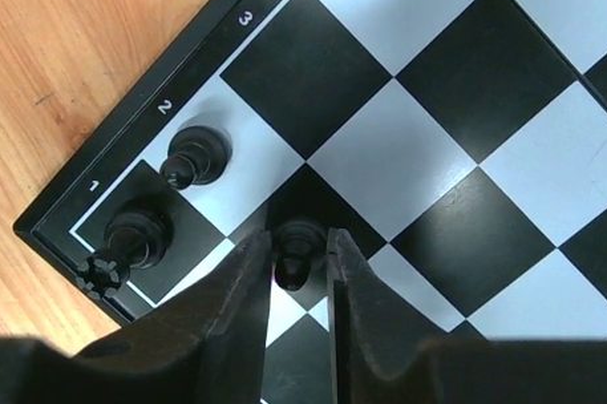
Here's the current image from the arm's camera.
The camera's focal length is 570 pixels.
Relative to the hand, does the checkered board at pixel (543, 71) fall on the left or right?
Right

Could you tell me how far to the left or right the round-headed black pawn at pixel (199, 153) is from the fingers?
2.5 cm left

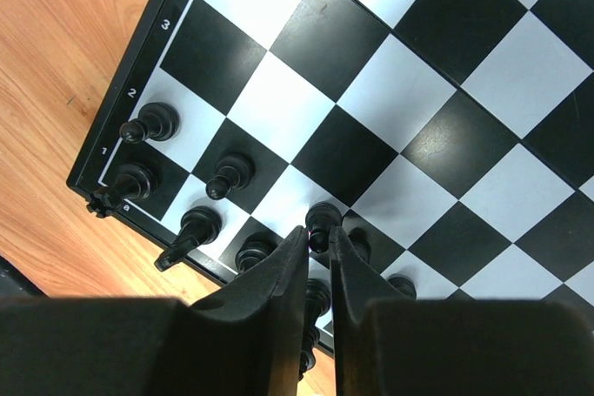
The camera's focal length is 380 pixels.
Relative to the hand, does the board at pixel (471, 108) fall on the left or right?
Right

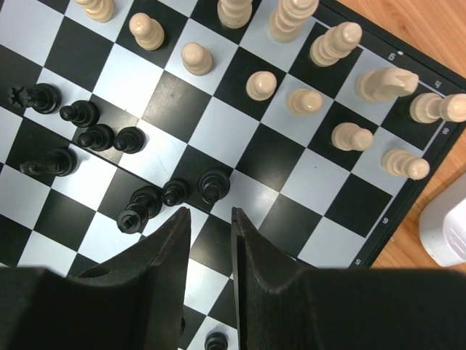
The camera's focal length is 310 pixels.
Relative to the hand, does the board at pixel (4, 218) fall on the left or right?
Left

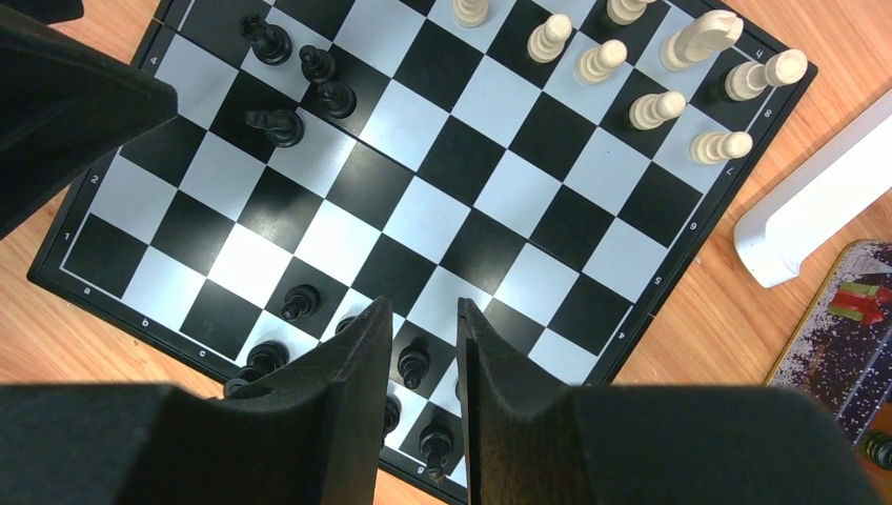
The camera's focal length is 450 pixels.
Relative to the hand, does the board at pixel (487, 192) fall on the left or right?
Right

